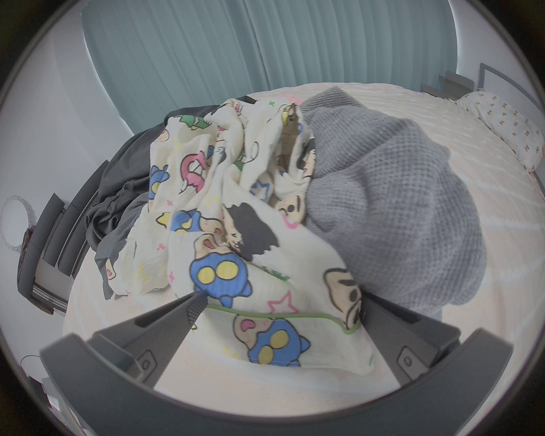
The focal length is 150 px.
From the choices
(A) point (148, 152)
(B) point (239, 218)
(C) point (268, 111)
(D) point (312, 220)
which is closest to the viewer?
(B) point (239, 218)

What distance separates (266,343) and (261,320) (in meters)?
0.018

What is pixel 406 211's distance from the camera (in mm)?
47

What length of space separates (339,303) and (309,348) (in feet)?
0.137

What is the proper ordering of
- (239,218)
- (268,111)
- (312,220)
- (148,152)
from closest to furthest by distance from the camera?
(239,218)
(312,220)
(268,111)
(148,152)

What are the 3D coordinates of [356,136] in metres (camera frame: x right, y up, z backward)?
(0.054, 0.052, -0.079)

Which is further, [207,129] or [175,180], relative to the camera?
[207,129]

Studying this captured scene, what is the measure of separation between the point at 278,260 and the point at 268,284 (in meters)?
0.018

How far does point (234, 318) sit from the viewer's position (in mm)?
84

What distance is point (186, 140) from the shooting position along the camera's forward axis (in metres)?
0.123

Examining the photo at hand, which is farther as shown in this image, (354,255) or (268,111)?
(268,111)

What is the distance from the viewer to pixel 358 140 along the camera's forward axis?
0.077m

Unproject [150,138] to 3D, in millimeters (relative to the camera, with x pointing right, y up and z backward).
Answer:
(-220, 145, -197)

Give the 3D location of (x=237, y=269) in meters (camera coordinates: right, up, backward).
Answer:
(-0.022, -0.032, -0.087)

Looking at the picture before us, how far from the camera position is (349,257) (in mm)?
72

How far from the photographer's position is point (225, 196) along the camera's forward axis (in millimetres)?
99

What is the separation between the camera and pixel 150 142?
186 mm

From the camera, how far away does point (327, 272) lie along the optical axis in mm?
70

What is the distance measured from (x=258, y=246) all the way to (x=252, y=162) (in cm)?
5.8

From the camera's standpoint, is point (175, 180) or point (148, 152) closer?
point (175, 180)

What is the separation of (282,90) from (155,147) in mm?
798

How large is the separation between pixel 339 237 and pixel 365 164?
0.148 ft

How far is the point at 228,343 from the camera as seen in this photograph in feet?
0.268
